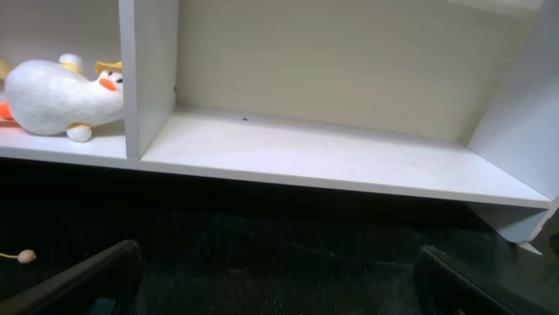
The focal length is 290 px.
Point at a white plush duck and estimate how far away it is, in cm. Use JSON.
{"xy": [58, 103], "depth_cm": 27.7}
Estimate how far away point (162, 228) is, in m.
0.340
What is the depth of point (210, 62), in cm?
44.5
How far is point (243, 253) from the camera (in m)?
0.327
